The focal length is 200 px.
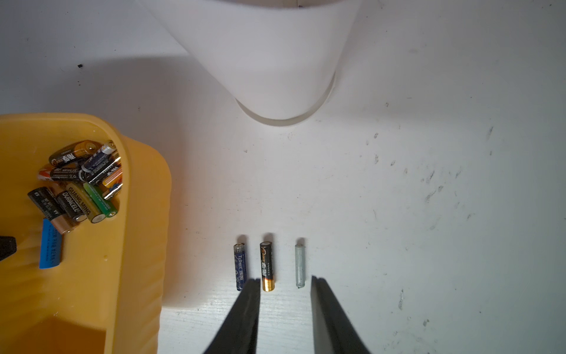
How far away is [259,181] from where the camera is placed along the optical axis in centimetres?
23.7

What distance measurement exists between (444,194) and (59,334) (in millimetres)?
471

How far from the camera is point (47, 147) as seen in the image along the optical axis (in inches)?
8.43

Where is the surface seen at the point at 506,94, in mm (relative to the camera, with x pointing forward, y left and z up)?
(212, -241, 81)

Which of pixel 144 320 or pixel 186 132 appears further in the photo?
pixel 186 132

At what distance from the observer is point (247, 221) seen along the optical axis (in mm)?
238

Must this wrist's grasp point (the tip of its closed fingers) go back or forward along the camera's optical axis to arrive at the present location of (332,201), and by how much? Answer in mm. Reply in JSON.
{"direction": "forward", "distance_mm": 133}

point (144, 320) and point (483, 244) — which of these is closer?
point (144, 320)

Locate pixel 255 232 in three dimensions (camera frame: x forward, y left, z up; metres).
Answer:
(0.237, 0.032, -0.062)

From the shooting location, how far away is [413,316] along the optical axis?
0.719 feet

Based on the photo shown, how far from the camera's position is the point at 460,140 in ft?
0.708

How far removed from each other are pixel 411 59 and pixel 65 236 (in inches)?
18.17

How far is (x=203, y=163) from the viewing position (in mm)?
244

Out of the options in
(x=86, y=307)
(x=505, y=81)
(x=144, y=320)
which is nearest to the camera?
(x=144, y=320)

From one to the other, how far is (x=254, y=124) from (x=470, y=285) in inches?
11.41

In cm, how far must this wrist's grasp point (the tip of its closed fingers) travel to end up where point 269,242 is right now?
13.8

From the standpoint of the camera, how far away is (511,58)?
0.212 meters

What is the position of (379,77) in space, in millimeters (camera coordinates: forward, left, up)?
(225, -110, 103)

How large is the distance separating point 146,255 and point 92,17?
0.305 meters

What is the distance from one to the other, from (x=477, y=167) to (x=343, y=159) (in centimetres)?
14.2

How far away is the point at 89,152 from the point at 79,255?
0.127m

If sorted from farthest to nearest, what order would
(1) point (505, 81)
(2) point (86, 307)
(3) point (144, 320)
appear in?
(2) point (86, 307)
(1) point (505, 81)
(3) point (144, 320)

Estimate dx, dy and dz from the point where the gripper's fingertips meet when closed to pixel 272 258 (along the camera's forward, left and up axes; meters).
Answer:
(0.139, 0.013, -0.040)

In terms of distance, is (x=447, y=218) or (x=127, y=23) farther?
(x=127, y=23)

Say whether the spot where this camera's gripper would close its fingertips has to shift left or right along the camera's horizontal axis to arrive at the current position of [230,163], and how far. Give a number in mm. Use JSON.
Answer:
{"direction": "left", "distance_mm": 63}

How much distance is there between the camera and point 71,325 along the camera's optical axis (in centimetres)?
24.4

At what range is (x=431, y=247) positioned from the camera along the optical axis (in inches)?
8.57
